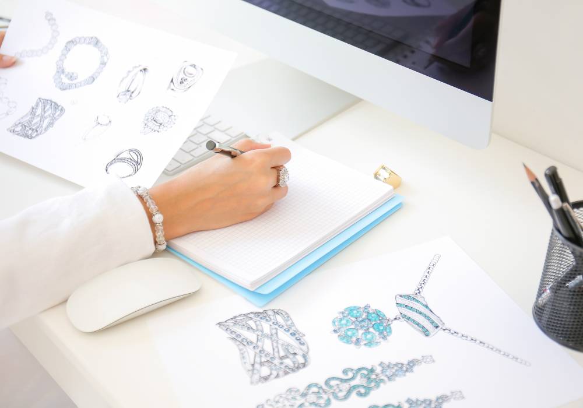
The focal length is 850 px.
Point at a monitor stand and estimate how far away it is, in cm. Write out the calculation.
Location: (277, 99)
Endpoints: (215, 97), (358, 101)
Span in the image = √((358 - 215)² + (101 - 97)²) = 143 px
Real span ≈ 14.9 cm
Depth = focal length · real span / span in the image = 850 · 14.9 / 143 = 88.6 cm
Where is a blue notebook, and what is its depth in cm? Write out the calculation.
Location: (308, 259)
Endpoints: (231, 289), (401, 205)
Span in the image = √((401 - 231)² + (289 - 205)²) = 190 px
Real span ≈ 15.0 cm
Depth = focal length · real span / span in the image = 850 · 15.0 / 190 = 67.1 cm
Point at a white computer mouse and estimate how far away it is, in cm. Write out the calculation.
Location: (129, 292)
Endpoints: (67, 313), (192, 270)
Span in the image = √((192 - 67)² + (313 - 270)²) = 132 px
Real span ≈ 9.9 cm
Depth = focal length · real span / span in the image = 850 · 9.9 / 132 = 63.8 cm
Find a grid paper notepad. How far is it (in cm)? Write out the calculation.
Location: (288, 220)
Endpoints: (204, 266), (370, 175)
Span in the image = √((370 - 204)² + (266 - 175)²) = 189 px
Real span ≈ 15.7 cm
Depth = focal length · real span / span in the image = 850 · 15.7 / 189 = 70.6 cm
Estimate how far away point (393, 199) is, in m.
0.736
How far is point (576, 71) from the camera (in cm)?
72.0
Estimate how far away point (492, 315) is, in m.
0.629
